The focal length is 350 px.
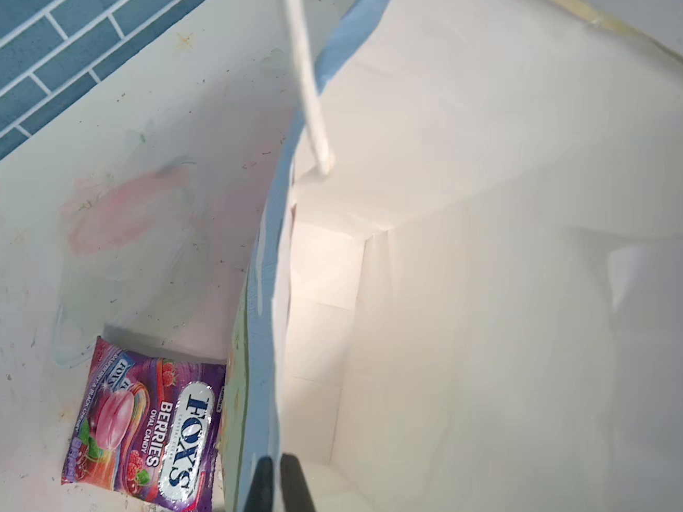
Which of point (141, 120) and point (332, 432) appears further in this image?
point (141, 120)

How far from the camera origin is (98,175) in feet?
1.335

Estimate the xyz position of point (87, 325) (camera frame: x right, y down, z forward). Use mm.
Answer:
(-294, 74, 353)

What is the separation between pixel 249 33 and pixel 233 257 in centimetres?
30.3

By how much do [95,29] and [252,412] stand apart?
553mm

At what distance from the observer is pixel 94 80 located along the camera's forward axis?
0.464m

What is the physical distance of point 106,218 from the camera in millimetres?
390

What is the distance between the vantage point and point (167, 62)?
18.09 inches

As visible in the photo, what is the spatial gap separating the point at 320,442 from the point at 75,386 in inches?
10.76

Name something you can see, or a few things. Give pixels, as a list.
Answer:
- white cord handle [303,63]

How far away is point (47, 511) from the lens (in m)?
0.298

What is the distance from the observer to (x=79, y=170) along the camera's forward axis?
0.408 metres

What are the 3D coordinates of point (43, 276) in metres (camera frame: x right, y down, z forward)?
(-0.365, 0.022, 0.366)

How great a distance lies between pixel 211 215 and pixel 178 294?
0.095 meters

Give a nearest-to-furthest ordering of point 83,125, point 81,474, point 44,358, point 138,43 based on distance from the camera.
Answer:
1. point 81,474
2. point 44,358
3. point 83,125
4. point 138,43

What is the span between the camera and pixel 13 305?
1.163ft

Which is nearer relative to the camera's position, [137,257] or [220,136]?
[137,257]

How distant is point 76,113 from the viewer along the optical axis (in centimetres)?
43.2
